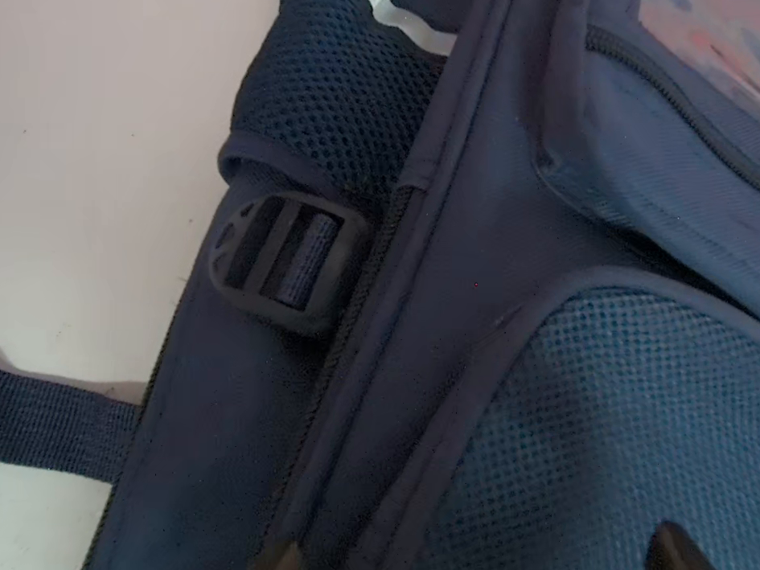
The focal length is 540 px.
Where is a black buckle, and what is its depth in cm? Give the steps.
Location: (288, 252)
Edges: (262, 317), (311, 195)
Size in pixels = √((311 - 262)² + (317 - 195)²) = 131 px
Real size ≈ 3.3 cm
Depth = focal length · real size / size in pixels = 540 · 3.3 / 131 = 13.6 cm
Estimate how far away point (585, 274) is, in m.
0.114
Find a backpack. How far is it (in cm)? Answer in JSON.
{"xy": [642, 248], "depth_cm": 13.8}
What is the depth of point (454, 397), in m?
0.105
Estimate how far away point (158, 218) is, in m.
0.194
